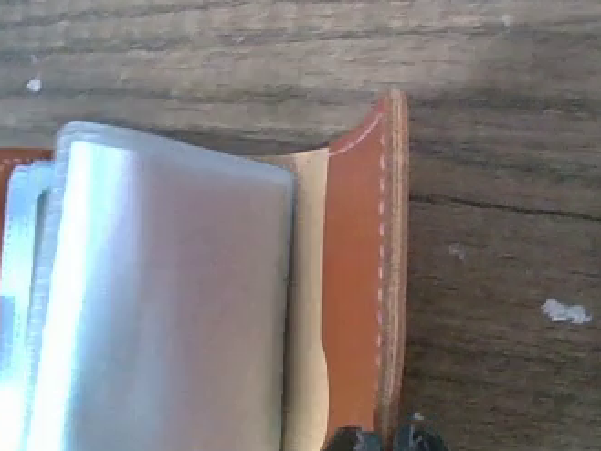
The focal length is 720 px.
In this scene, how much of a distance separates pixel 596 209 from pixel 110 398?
0.321ft

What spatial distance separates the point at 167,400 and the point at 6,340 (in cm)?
6.4

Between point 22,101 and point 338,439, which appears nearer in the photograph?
point 338,439

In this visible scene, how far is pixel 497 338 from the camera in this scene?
0.15 m

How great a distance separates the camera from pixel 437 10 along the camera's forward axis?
0.16m

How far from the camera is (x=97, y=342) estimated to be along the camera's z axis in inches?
4.72

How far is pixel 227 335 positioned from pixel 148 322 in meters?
0.02

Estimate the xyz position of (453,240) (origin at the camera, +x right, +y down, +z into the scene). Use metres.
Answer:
(0.033, 0.003, 0.152)

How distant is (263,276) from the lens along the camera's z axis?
0.463ft

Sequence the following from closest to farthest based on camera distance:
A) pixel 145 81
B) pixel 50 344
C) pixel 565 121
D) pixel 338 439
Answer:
1. pixel 338 439
2. pixel 50 344
3. pixel 565 121
4. pixel 145 81

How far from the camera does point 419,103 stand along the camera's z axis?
0.518 ft

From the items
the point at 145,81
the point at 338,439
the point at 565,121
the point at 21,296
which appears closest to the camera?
the point at 338,439

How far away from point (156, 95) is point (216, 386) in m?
0.09

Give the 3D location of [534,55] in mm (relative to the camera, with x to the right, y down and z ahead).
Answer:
(50, -36, 147)

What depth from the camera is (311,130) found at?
0.557 ft

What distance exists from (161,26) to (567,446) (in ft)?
0.47

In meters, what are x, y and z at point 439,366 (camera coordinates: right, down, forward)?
(0.030, 0.030, 0.152)

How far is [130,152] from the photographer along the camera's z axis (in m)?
0.13

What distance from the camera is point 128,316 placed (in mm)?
122

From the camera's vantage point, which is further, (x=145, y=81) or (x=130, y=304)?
(x=145, y=81)

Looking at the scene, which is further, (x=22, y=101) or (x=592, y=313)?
(x=22, y=101)

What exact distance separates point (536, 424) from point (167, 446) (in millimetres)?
73

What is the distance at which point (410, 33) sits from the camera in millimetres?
160
